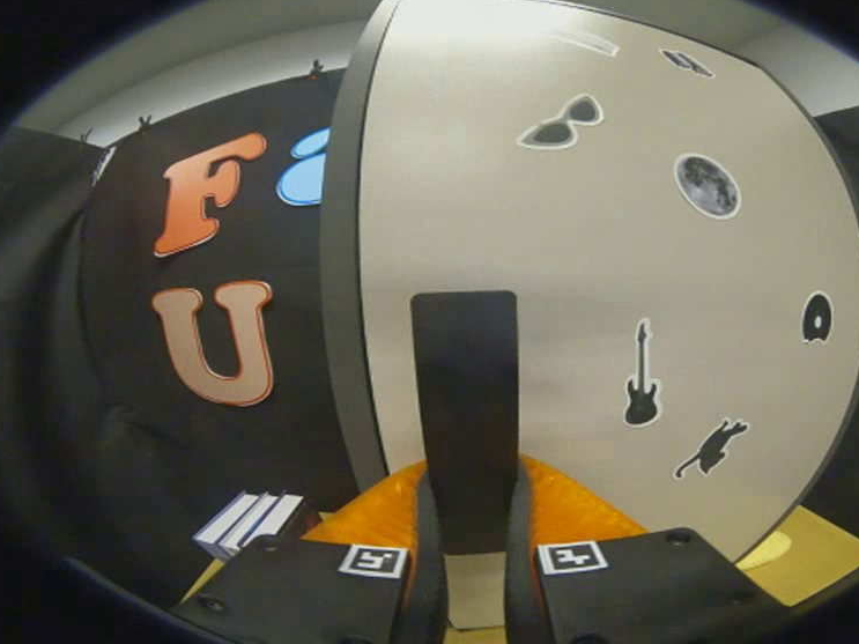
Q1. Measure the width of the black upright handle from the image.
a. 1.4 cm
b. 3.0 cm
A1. b. 3.0 cm

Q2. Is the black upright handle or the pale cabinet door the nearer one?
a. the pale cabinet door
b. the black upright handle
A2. b. the black upright handle

